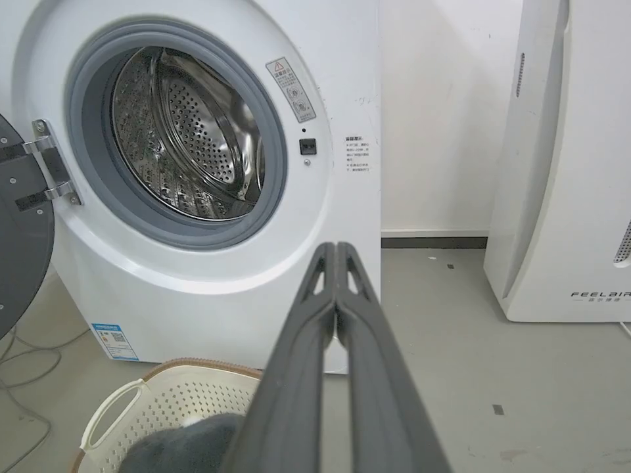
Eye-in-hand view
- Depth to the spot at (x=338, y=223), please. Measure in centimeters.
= 47.0
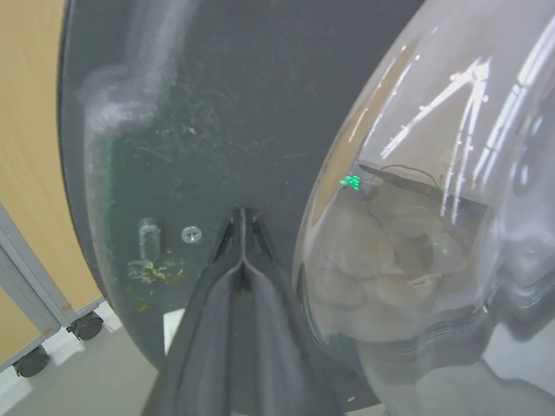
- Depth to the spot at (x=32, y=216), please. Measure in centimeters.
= 36.2
